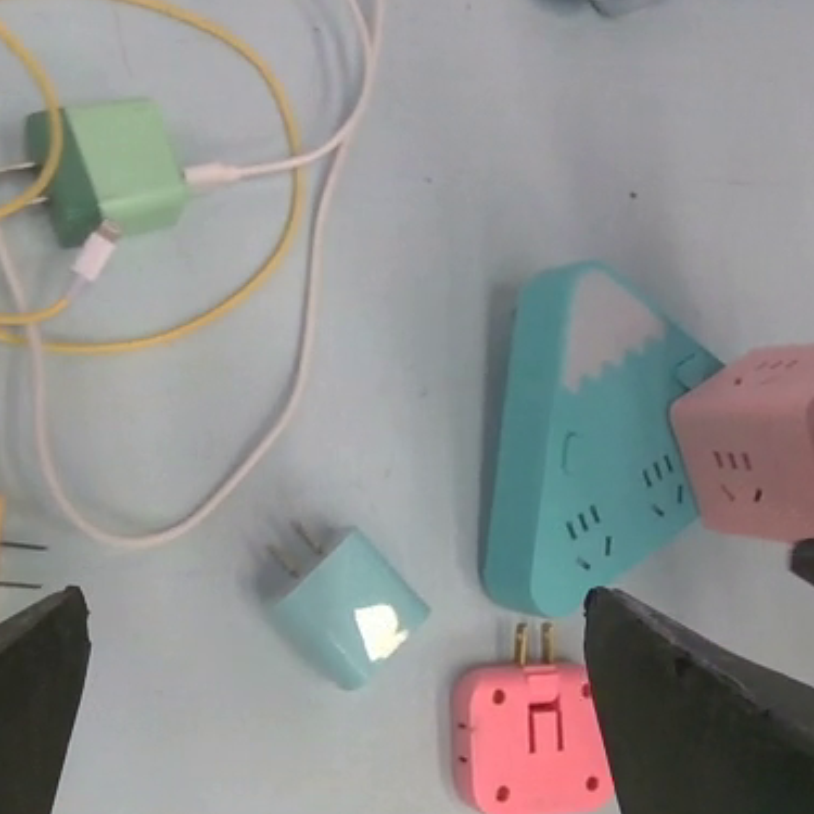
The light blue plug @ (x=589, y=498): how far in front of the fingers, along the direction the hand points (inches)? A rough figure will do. About 5 inches along the axis.
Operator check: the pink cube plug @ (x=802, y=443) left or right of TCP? Right for the pink cube plug @ (x=802, y=443).
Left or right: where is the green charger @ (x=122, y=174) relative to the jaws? Left!
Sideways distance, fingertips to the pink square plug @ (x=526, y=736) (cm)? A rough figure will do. 7 centimeters to the right, more or less.
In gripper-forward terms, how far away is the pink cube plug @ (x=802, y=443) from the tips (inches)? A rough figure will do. Approx. 5 inches.
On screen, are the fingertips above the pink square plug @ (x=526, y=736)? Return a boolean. True.
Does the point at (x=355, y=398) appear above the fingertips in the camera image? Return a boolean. True.
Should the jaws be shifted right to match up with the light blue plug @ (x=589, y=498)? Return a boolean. true
